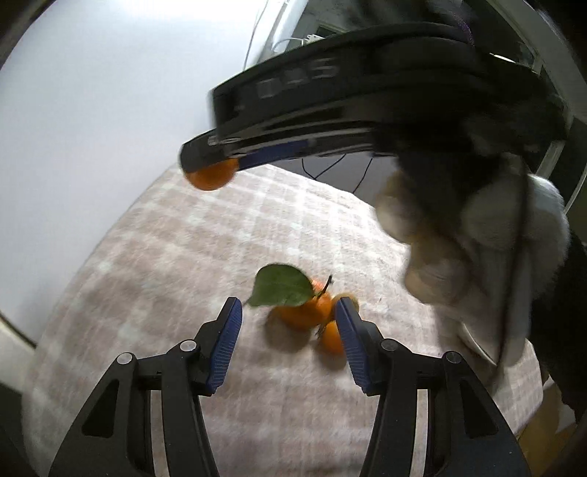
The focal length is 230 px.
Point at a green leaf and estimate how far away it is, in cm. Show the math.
Position in the image: (280, 284)
Edges: (254, 285), (311, 284)
Size in the image = √((311 − 254)² + (285 − 284)²) = 57 px
Real size ≈ 3.6 cm
Depth = focal length × real size / size in the image = 230 × 3.6 / 57 = 14.5 cm
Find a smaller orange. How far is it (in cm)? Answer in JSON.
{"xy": [215, 176], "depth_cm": 12.5}
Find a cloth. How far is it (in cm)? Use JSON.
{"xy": [288, 411], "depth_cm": 11.0}
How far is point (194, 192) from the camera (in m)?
0.224
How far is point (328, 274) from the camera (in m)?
0.210
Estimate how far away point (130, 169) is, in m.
0.175
